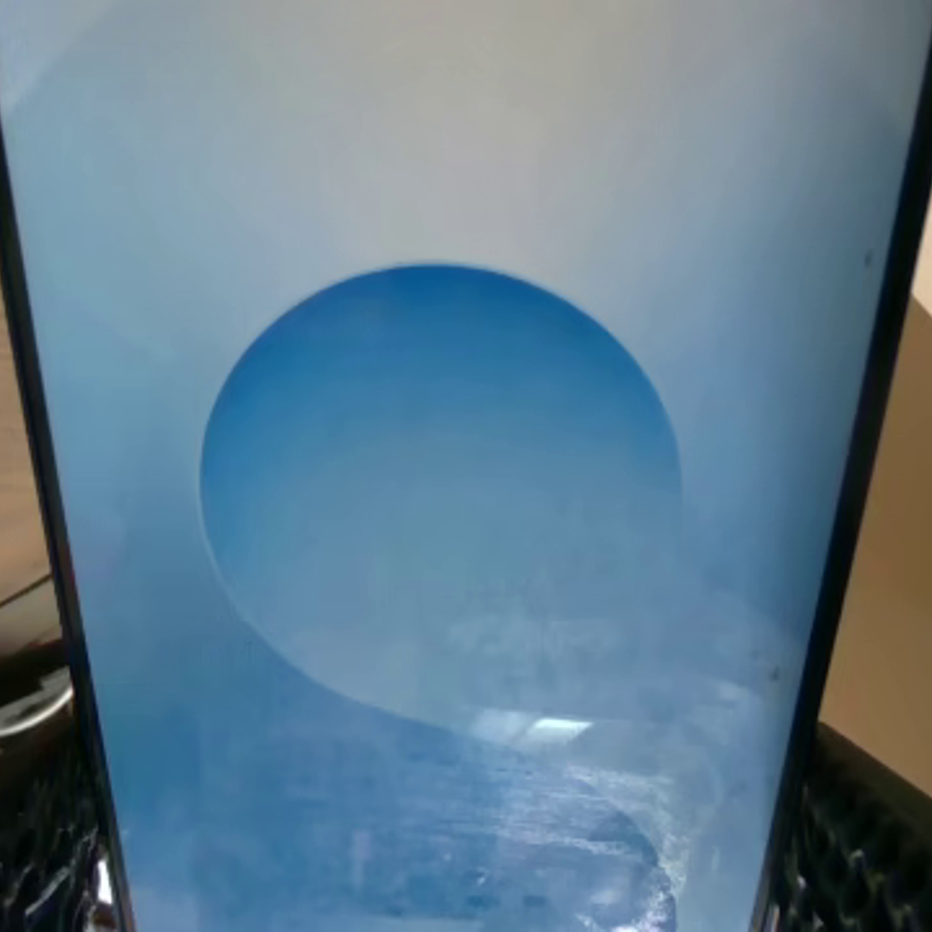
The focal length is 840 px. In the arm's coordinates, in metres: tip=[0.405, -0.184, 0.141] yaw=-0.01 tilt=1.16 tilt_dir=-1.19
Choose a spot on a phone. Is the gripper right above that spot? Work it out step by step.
Phone: pixel (456, 257)
Spot straight below the gripper: (441, 764)
Error right in the image: about 0.032 m
Error up in the image: about 0.032 m
Image right, in the arm's axes = (cos(yaw), sin(yaw)) = (cos(-0.01), sin(-0.01)) = (1.000, -0.010)
Image up, in the arm's axes = (-sin(yaw), cos(yaw)) = (0.010, 1.000)
Move = error right * image right + error up * image up = 0.032 * (1.000, -0.010) + 0.032 * (0.010, 1.000) = (0.032, 0.032) m
Goal = tip + move = (0.405, -0.184) + (0.032, 0.032) = (0.437, -0.152) m
Distance to move = sqrt(0.032^2 + 0.032^2) = 0.045 m
Lined up (within 0.02 m)? 0.045 >= 0.02, so no
